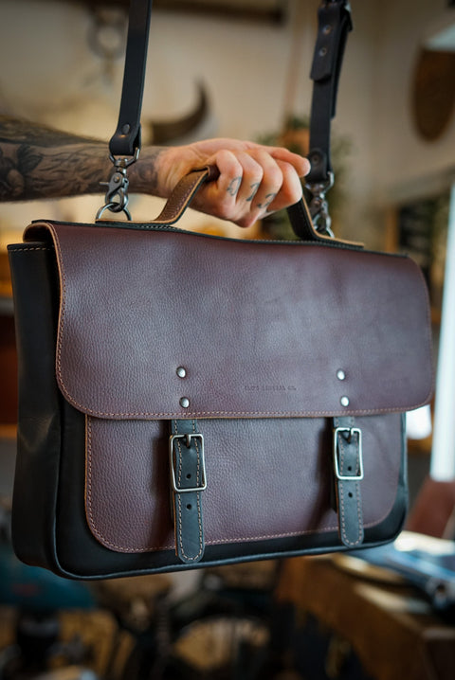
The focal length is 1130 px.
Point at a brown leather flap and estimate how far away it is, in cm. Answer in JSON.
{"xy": [234, 325], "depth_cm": 107.2}
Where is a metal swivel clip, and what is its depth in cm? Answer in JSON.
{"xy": [118, 187], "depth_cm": 104.1}
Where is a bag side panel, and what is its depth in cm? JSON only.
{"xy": [37, 402], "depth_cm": 101.4}
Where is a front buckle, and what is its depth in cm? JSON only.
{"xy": [172, 462], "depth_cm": 102.3}
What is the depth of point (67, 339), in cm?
100.7
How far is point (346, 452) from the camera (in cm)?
113.8
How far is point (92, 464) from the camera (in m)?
1.006
